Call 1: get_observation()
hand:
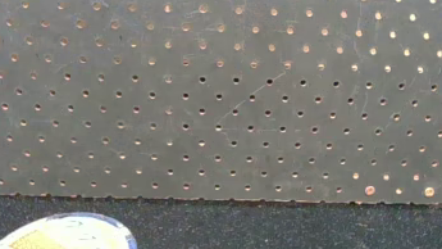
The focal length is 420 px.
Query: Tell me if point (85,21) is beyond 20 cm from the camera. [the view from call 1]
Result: yes
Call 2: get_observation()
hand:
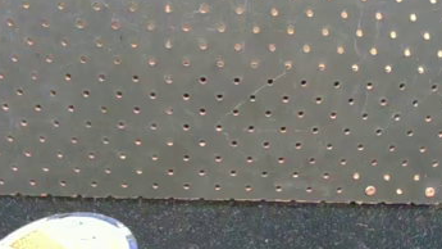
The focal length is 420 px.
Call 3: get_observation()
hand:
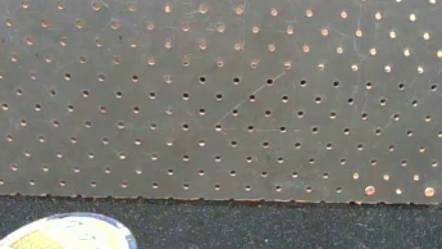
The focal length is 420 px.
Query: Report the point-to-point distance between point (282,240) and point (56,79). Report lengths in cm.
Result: approximately 21.1 cm
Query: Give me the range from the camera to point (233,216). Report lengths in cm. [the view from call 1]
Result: approximately 34.0 cm
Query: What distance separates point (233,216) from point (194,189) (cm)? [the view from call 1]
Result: approximately 4.0 cm
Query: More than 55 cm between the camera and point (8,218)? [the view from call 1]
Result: no
